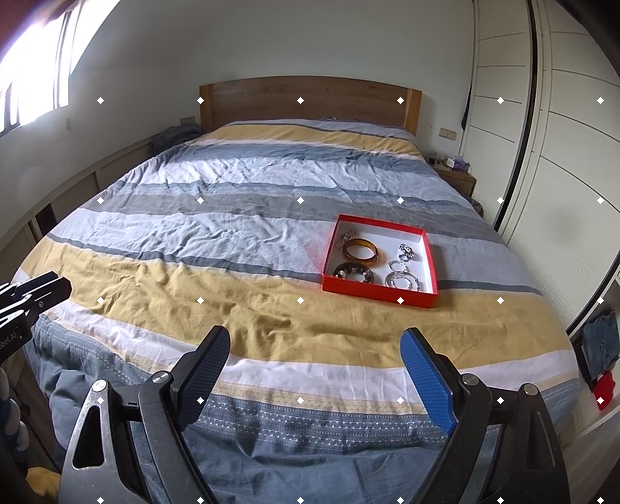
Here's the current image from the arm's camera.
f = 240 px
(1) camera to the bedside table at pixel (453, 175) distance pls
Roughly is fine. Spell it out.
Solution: One thousand five hundred forty-seven millimetres.
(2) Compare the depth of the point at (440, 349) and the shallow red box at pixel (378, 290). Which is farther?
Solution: The shallow red box at pixel (378, 290).
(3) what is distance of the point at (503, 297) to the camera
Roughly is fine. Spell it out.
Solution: Three hundred ninety-eight millimetres.
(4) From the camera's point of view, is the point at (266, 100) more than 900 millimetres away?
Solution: Yes.
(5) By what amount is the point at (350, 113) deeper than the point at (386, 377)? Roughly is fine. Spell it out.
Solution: One thousand three hundred thirty-three millimetres.
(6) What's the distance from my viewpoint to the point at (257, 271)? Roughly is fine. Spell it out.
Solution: Four hundred forty-four millimetres.
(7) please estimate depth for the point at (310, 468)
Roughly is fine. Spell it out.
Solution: One hundred ninety-nine millimetres.
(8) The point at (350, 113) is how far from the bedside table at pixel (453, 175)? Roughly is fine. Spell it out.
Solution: Nine hundred fifty-two millimetres.
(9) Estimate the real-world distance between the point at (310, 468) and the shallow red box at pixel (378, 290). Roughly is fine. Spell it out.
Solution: Two hundred eighty-nine millimetres.
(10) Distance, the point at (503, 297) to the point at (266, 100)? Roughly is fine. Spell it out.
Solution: Two thousand eleven millimetres.
